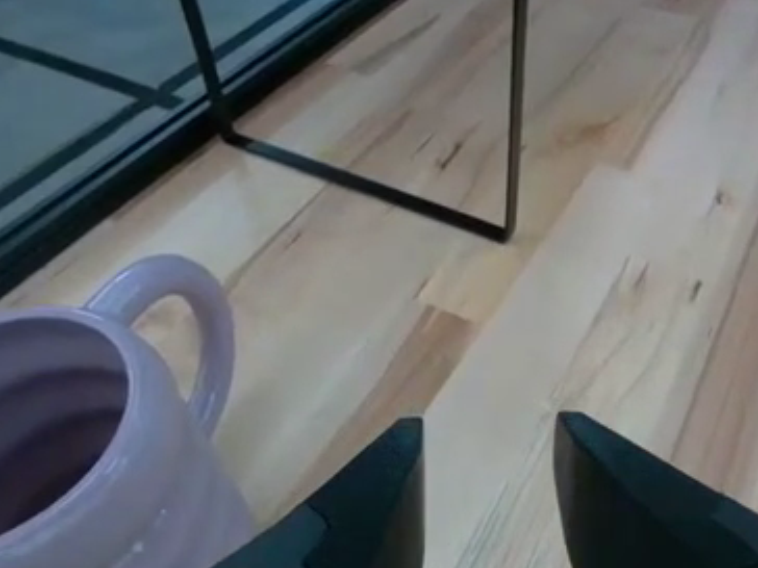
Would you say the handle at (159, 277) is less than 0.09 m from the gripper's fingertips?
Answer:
No.
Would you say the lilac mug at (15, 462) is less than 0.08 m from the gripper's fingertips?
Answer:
No.
